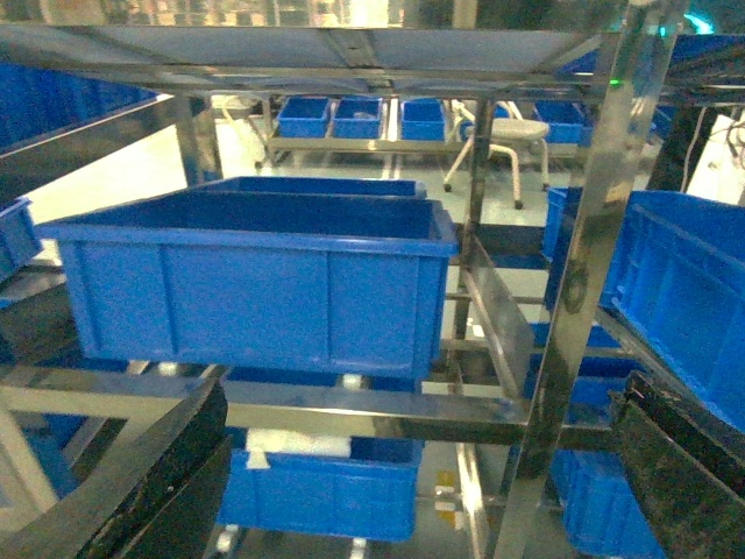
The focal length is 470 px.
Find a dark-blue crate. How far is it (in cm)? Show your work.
Position in the image: (321, 284)
Endpoints: (67, 272), (444, 289)
Apparent span = √((444 - 67)² + (289 - 272)²) = 377 px
Physical span ≈ 43.9 cm
Depth = focal length × physical span / apparent span = 470 × 43.9 / 377 = 54.7 cm
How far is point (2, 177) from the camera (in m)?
0.636
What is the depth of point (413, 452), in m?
0.793
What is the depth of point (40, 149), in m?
0.704
